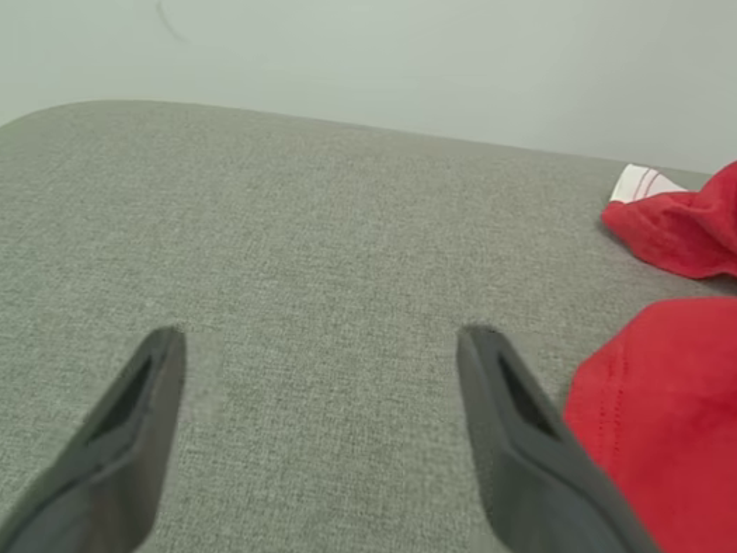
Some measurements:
Quick one: the surface at column 692, row 507 nearer the lens than the surface at column 567, row 491? (yes/no) No.
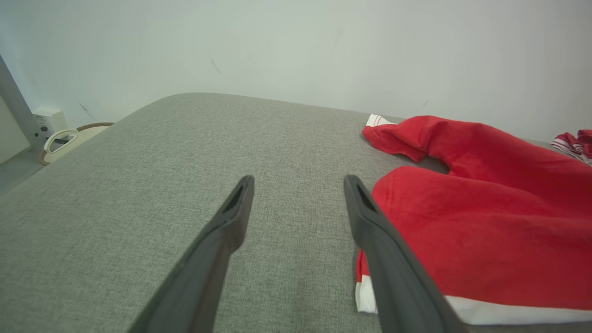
Quick one: the shorts seen at column 486, row 217 nearer the lens than the surface at column 221, row 126? (yes/no) Yes.
